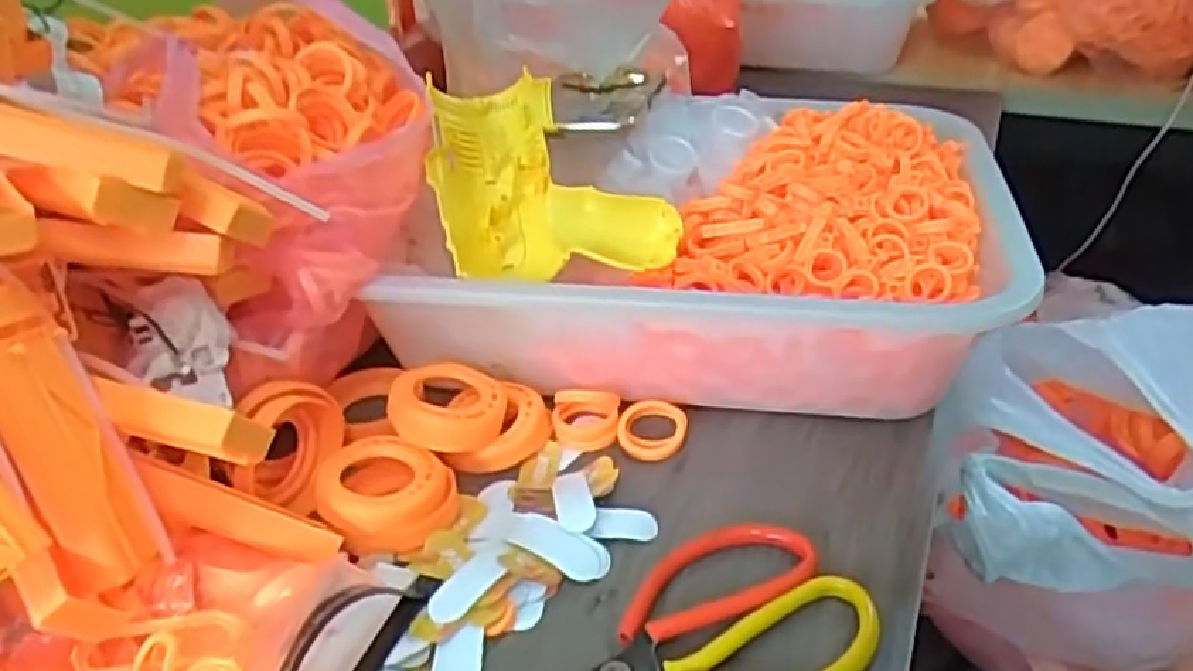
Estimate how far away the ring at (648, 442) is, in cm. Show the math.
Edge pixels: (616, 431), (688, 431)
Real size: about 3.7 cm
Size in the image = 688 - 616 = 72 px
Focal length: about 910 px
Depth = focal length * real size / size in the image = 910 * 3.7 / 72 = 46.8 cm
